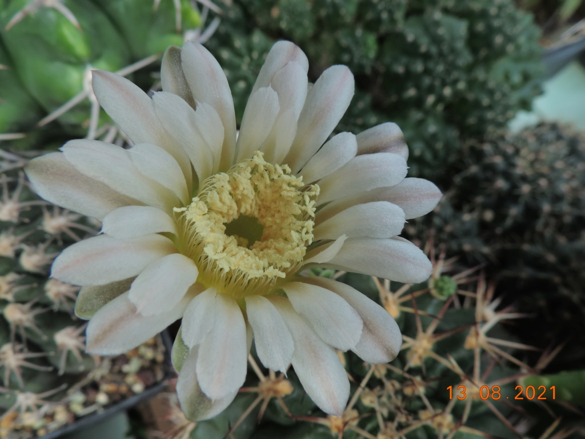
### distance from camera to the flower center?
A. 197mm
B. 108mm
B

### Estimate the camera's range to the pink-tinged petal at (211, 92).
A. 36mm
B. 93mm
C. 58mm
B

### Looking at the picture, what's the actual width of the flower center?
A. 22mm
B. 89mm
C. 44mm
A

### Give me the direct distance from the flower center at (248, 227) to the pink-tinged petal at (211, 92). A rough figure will do.
25mm

